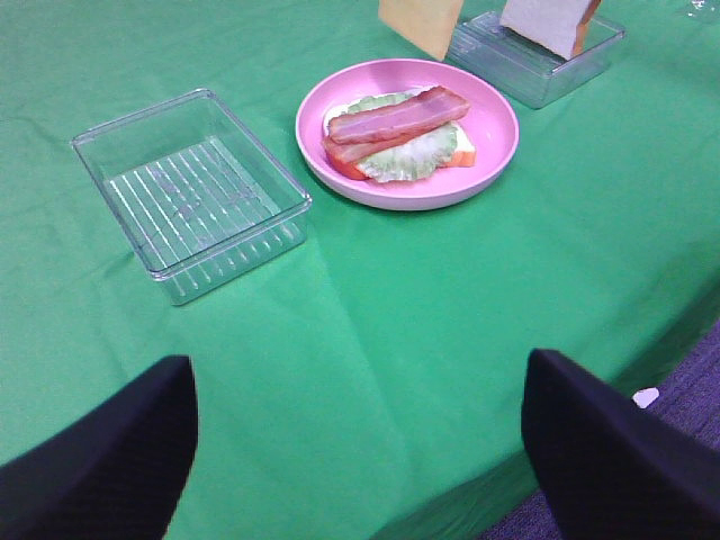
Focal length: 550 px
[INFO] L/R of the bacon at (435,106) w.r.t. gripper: right
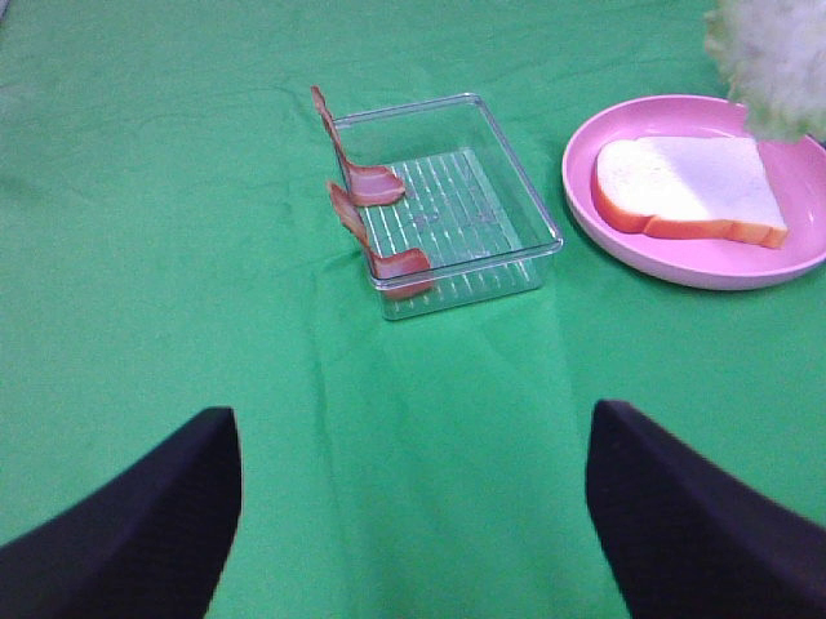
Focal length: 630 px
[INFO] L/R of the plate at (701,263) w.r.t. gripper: right
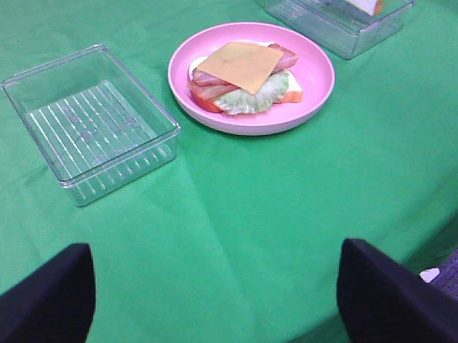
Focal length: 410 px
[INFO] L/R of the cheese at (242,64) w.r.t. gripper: right
